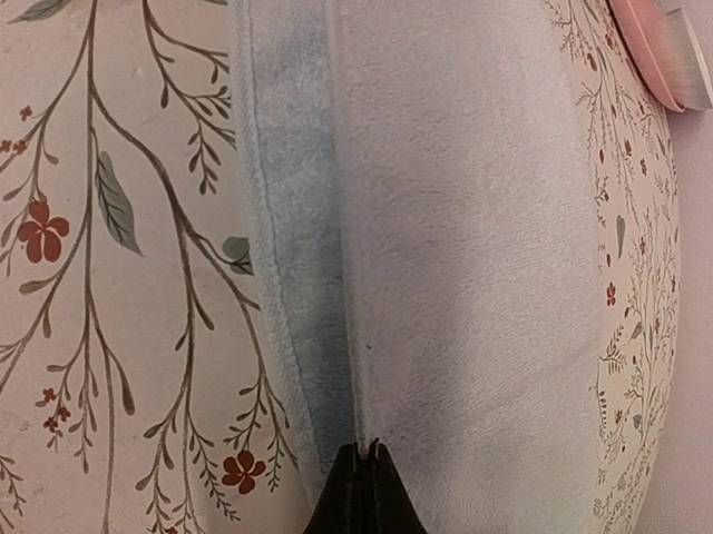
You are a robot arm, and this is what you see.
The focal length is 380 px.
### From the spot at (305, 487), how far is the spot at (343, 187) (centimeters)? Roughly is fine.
The real-world distance between the spot at (305, 487) and the spot at (343, 187) is approximately 10cm.

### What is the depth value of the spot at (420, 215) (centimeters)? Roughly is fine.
The estimated depth of the spot at (420, 215) from the camera is 13cm.

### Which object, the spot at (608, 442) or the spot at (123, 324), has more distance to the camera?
Between the spot at (608, 442) and the spot at (123, 324), the object deeper in the scene is the spot at (608, 442).

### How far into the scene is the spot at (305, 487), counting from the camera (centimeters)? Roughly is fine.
The distance between the lens and the spot at (305, 487) is 11cm.

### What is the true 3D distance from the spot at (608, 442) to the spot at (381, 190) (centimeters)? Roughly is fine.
In the real scene, the spot at (608, 442) and the spot at (381, 190) are separated by 27cm, point to point.

